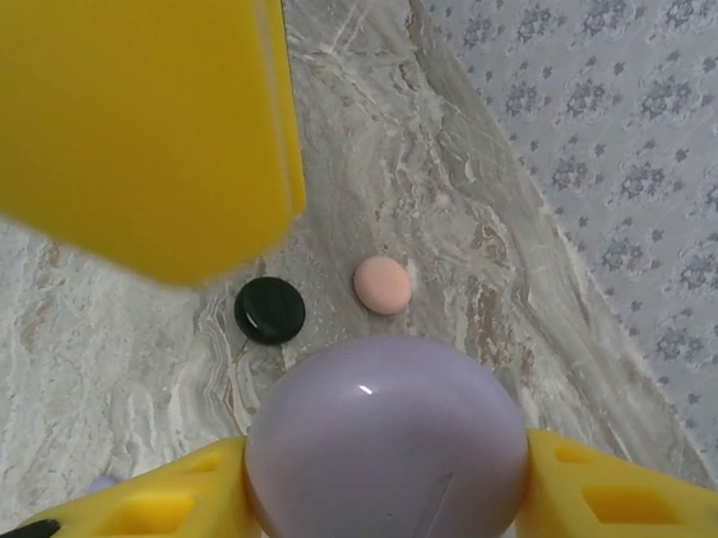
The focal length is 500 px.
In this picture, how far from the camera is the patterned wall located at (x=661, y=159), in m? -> I'd estimate 0.51 metres.
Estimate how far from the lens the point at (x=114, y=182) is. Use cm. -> Around 7 centimetres.
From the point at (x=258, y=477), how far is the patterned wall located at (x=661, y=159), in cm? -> Straight line: 57 centimetres.
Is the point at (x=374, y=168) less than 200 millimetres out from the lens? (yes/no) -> no
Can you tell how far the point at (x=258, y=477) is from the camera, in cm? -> Close to 8 centimetres.
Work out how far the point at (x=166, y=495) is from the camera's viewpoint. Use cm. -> 7 centimetres, roughly.
